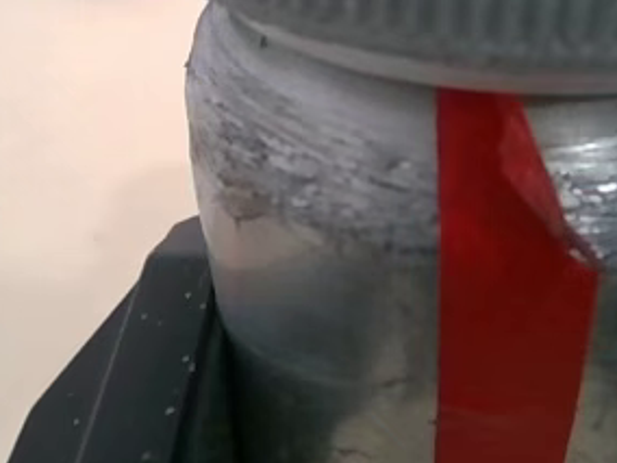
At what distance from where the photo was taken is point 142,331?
0.070m

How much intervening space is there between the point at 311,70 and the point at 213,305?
0.98 inches

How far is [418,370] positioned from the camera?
0.059 meters

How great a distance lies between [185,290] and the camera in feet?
0.240

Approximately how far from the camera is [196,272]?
0.245 ft

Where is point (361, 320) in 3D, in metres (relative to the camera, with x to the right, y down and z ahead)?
(0.004, 0.006, 0.059)

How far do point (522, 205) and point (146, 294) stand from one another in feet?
0.111

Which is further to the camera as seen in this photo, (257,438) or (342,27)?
(257,438)

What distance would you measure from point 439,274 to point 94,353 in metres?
0.029

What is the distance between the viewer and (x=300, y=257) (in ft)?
0.194

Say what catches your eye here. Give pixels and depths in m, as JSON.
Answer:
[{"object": "jar", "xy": [485, 370], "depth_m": 0.058}]

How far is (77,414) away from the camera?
2.53 inches

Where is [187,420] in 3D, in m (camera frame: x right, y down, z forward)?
(-0.009, 0.013, 0.063)

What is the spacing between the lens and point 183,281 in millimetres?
74

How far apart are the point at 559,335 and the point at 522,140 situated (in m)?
0.014

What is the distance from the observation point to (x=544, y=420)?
60mm
